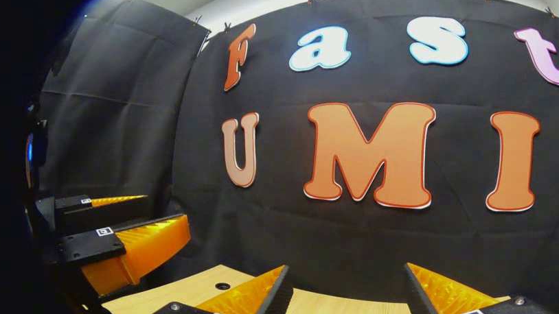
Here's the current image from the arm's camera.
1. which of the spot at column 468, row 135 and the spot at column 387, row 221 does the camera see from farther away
The spot at column 387, row 221.
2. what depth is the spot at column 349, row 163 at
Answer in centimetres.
56 cm.
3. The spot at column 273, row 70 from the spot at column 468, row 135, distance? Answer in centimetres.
68 cm.
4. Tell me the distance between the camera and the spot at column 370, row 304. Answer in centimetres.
50 cm.
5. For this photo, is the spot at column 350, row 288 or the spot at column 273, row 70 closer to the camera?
The spot at column 350, row 288.
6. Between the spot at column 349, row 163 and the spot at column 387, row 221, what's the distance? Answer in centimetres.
21 cm.
